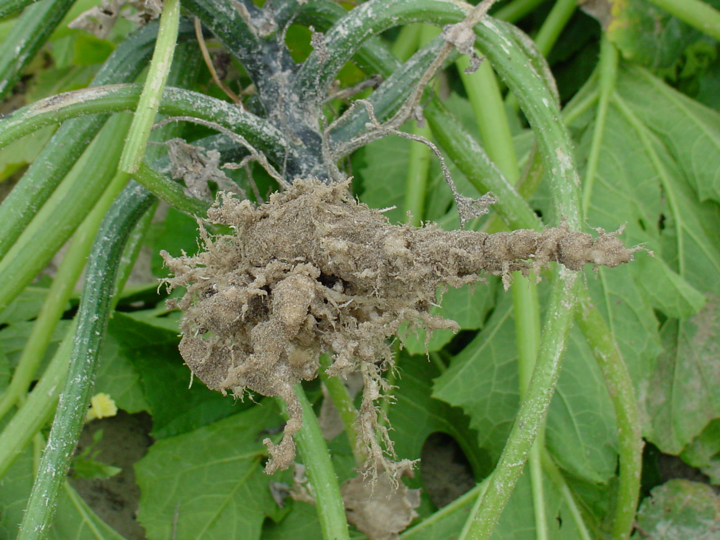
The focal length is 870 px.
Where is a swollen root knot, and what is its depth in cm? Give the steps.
Position in the image: (338, 294)
Edge pixels: (183, 326), (618, 240)
Apparent size = √((618 − 183)² + (326 − 240)²) = 443 px
True size ≈ 20.0 cm
Distance = focal length × true size ÷ apparent size = 870 × 20.0 ÷ 443 = 39.3 cm
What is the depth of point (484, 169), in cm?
51.2
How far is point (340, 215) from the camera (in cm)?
40.3
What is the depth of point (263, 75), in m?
0.485
